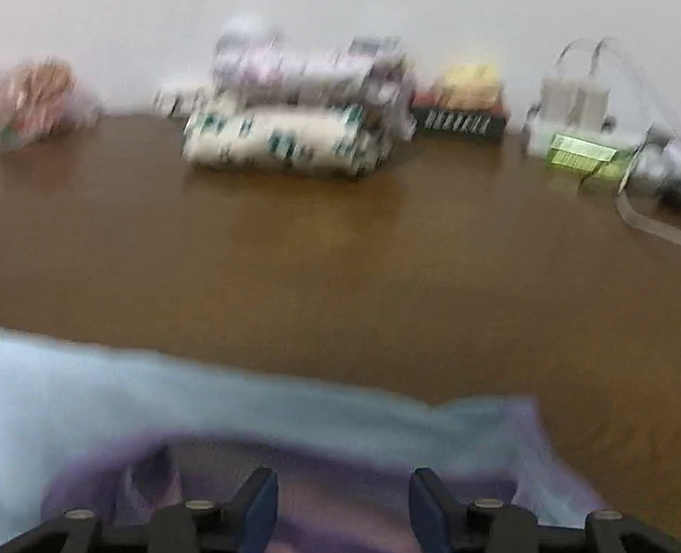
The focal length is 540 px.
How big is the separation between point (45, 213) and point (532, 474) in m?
0.405

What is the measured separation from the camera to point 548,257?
13.41 inches

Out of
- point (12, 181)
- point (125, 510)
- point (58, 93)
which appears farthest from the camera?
point (58, 93)

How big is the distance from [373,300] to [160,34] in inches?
23.95

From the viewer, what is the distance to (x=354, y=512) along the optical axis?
14.5 cm

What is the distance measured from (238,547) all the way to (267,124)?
0.399 meters

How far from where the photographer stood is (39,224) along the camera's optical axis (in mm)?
380

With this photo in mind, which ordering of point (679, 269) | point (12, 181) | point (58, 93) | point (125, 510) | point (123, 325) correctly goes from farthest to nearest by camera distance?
point (58, 93)
point (12, 181)
point (679, 269)
point (123, 325)
point (125, 510)

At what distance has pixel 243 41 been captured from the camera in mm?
611

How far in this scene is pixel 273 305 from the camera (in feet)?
0.917

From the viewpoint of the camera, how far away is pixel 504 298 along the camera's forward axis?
0.291 meters

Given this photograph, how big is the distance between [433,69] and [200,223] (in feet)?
1.392

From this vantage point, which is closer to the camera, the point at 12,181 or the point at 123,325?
the point at 123,325

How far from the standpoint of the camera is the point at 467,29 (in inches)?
24.55

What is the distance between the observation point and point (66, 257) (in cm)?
32.8

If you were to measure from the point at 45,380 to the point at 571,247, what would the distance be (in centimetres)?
32.8

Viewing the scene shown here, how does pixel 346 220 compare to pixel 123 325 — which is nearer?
pixel 123 325

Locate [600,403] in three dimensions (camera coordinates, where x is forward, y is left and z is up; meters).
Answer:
(0.218, -0.116, -0.053)

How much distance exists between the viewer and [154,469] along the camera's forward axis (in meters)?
0.153

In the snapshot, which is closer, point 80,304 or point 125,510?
point 125,510

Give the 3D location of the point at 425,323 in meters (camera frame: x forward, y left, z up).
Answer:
(0.268, -0.042, -0.023)

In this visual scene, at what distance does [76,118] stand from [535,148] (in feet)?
1.889

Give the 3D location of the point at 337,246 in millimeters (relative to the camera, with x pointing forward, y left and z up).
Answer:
(339, 2, 18)
